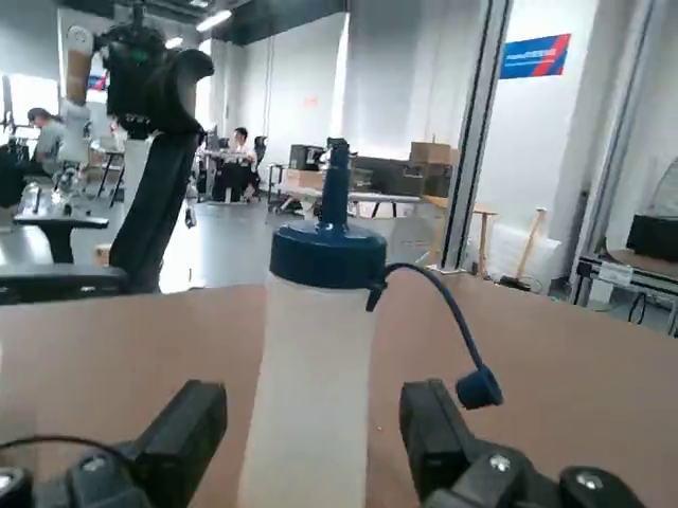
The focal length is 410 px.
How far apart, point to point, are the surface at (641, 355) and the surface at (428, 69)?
roughly 474.1 centimetres
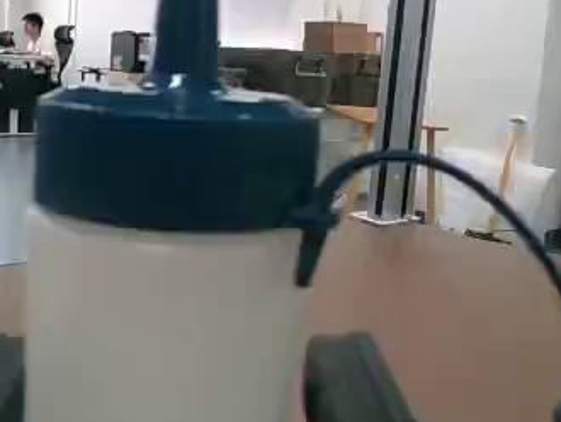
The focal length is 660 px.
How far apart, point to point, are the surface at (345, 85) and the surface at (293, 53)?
roughly 37.8 centimetres
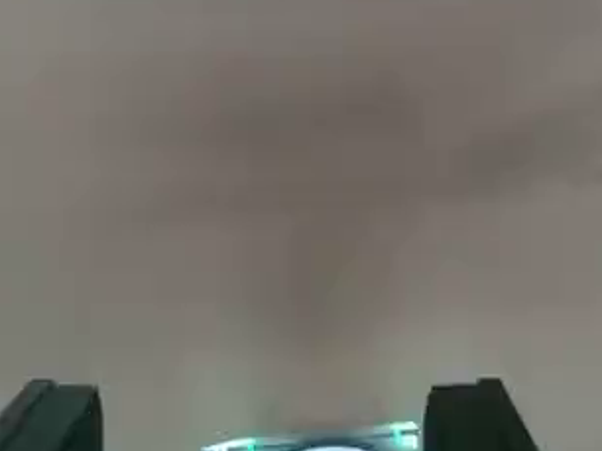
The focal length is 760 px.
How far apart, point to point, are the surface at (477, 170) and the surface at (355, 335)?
roughly 17.8 centimetres
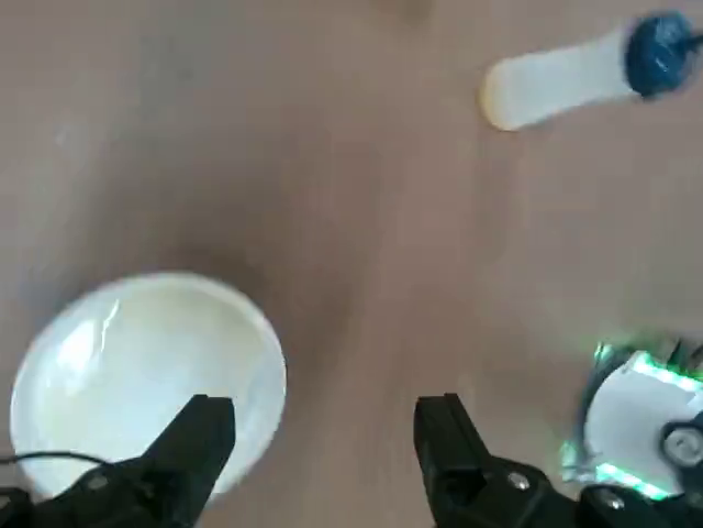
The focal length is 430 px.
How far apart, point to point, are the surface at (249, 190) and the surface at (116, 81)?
roughly 11.5 centimetres
